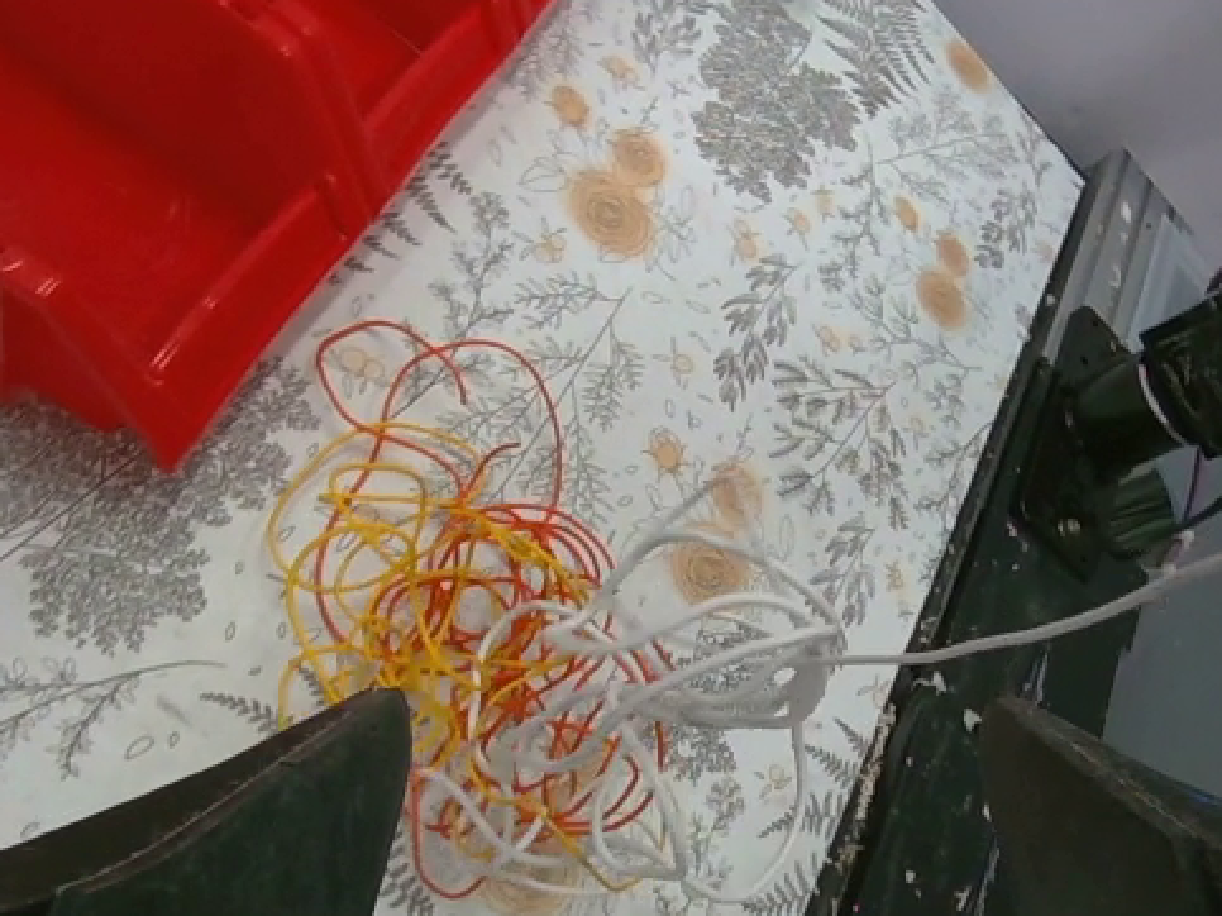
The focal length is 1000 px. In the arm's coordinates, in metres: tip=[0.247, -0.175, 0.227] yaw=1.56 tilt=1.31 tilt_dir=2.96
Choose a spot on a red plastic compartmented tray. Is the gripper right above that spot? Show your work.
Red plastic compartmented tray: pixel (153, 160)
Spot straight below the gripper: (339, 862)
Error right in the image ~ -0.097 m
Error up in the image ~ 0.226 m
Image right, in the arm's axes = (cos(yaw), sin(yaw)) = (cos(1.56), sin(1.56)) = (0.011, 1.000)
Image up, in the arm's axes = (-sin(yaw), cos(yaw)) = (-1.000, 0.011)
Move = error right * image right + error up * image up = -0.097 * (0.011, 1.000) + 0.226 * (-1.000, 0.011) = (-0.227, -0.095) m
Goal = tip + move = (0.247, -0.175) + (-0.227, -0.095) = (0.020, -0.270) m
Length of the move = sqrt((-0.227)**2 + (-0.095)**2) = 0.246 m
Lined up (within 0.02 m)? 0.246 >= 0.02, so no
